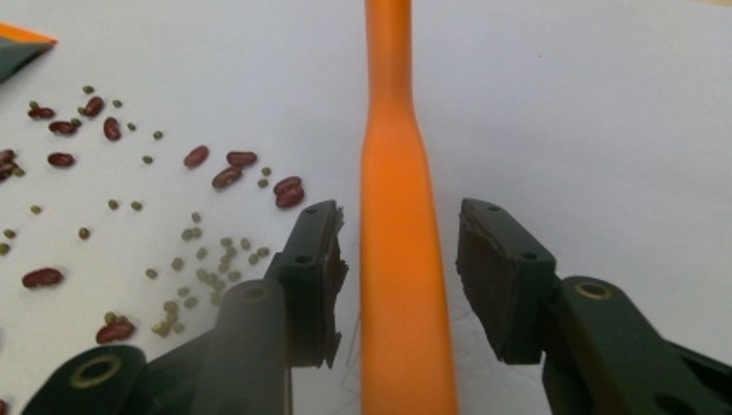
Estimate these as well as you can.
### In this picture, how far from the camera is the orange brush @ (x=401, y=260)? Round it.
8 centimeters

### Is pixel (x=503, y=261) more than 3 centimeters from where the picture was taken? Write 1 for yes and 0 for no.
1

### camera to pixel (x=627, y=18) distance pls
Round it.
24 centimeters

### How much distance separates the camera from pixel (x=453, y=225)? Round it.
18 centimeters

